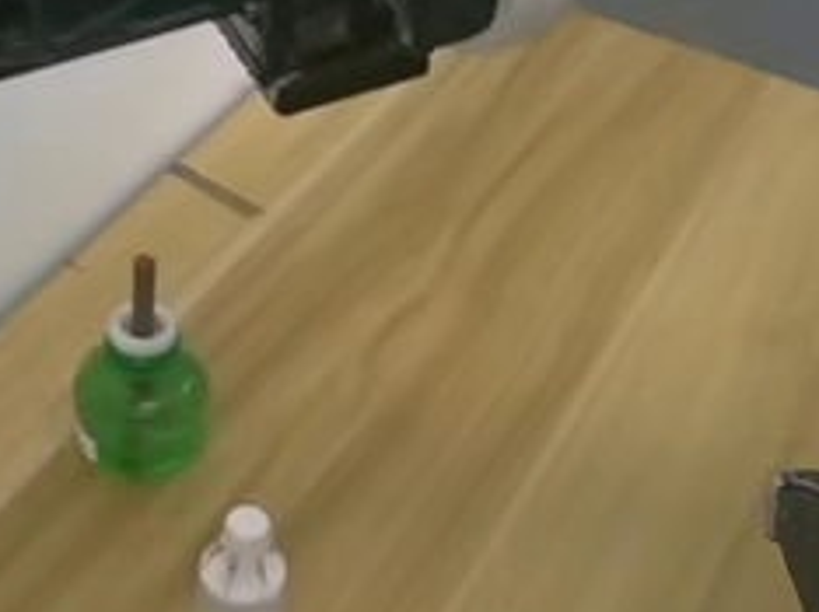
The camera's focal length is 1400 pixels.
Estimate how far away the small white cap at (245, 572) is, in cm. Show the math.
Actual size ≈ 2.4 cm
Opposite edges: (196, 569), (283, 576)
Size in pixels = √((283 - 196)² + (576 - 569)²) = 87 px
Distance = focal length × actual size / size in pixels = 1400 × 2.4 / 87 = 38.6 cm
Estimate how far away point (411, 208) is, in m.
0.521
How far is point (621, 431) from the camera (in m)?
0.447
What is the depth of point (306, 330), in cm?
47.2
